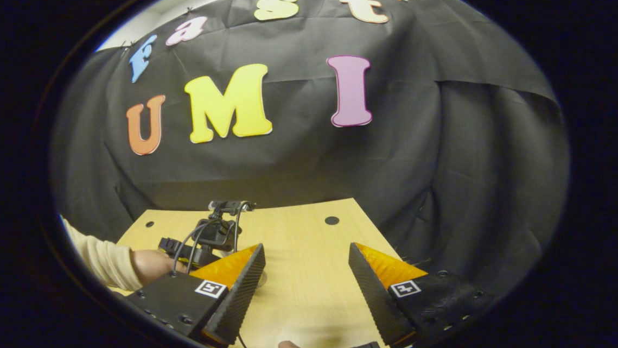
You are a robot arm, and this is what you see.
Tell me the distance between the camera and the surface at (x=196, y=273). approximately 8.0cm
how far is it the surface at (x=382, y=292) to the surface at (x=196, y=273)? approximately 11.5cm
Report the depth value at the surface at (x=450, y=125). approximately 54.4cm
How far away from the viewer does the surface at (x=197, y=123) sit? approximately 57.8cm
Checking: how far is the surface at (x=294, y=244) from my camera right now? approximately 49.3cm
